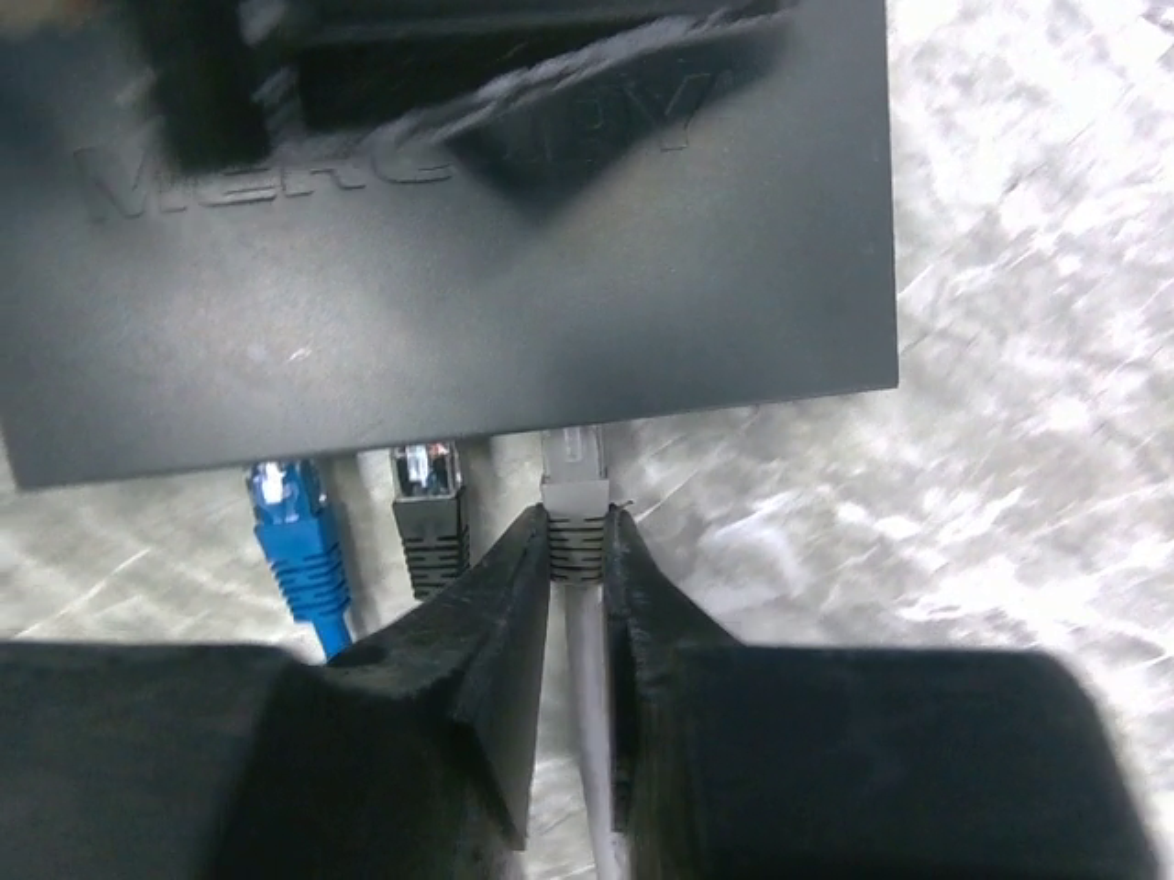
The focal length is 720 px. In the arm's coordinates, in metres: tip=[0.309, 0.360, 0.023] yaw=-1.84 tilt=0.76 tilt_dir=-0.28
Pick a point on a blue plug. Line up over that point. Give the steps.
Blue plug: at (296, 530)
Where the gripper would land: (574, 525)
Offset right in the image ≈ -0.054 m
Offset up in the image ≈ 0.002 m
Image right, in the arm's axes = (cos(yaw), sin(yaw)) = (cos(-1.84), sin(-1.84)) = (-0.266, -0.964)
Image up, in the arm's axes = (-sin(yaw), cos(yaw)) = (0.964, -0.266)
Move = offset right × image right + offset up × image up = -0.054 × (-0.266, -0.964) + 0.002 × (0.964, -0.266) = (0.016, 0.052) m
Target = tip + move = (0.309, 0.360) + (0.016, 0.052) = (0.325, 0.412) m
Length of the move = √(0.016² + 0.052²) = 0.054 m
Lined up before moving (within 0.02 m)? 0.054 ≥ 0.02, so no
